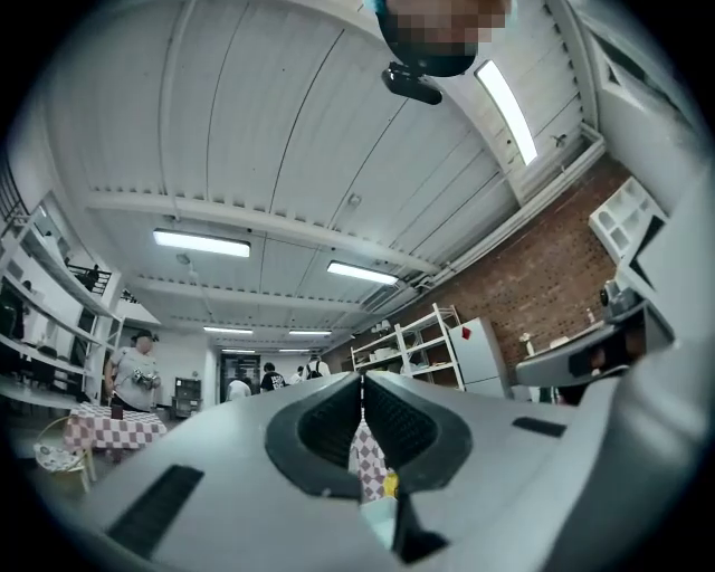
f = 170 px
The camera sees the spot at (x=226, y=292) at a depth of 273.4 centimetres.
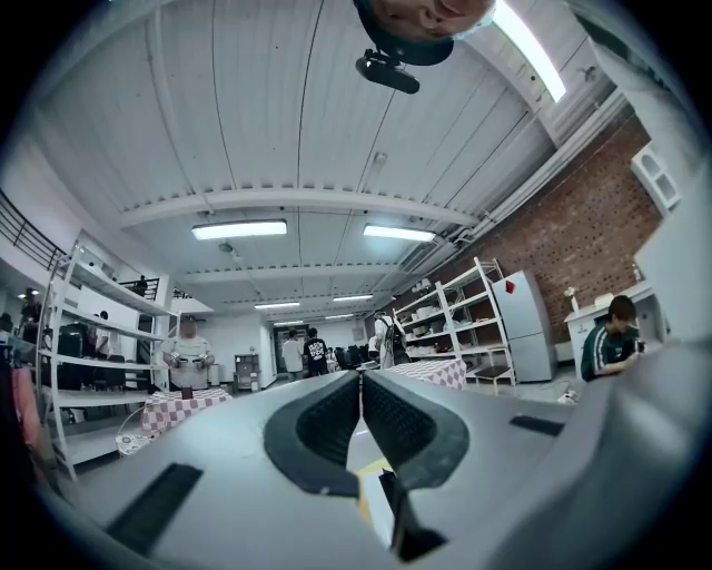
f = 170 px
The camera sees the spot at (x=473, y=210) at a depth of 263.4 centimetres.
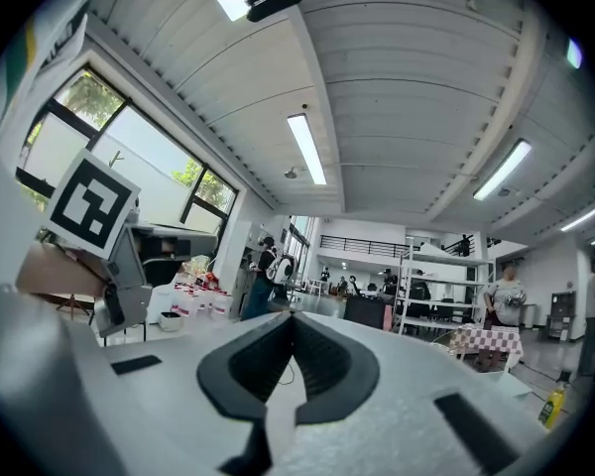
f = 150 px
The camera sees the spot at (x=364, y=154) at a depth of 191.4 centimetres.
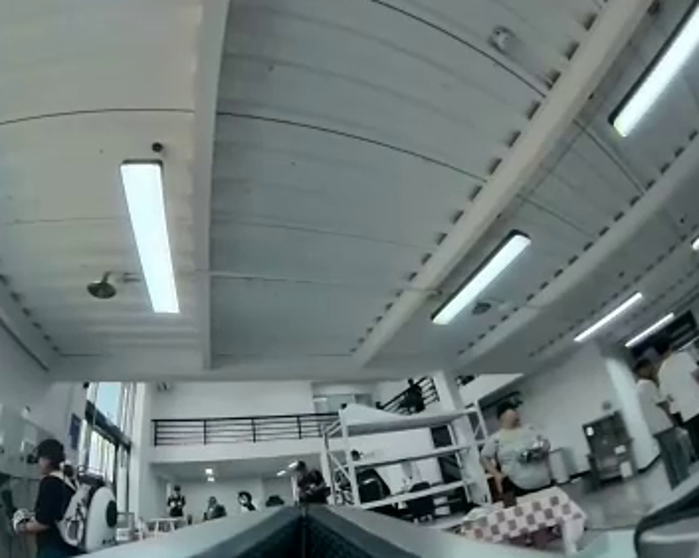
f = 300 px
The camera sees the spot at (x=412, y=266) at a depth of 283.8 centimetres.
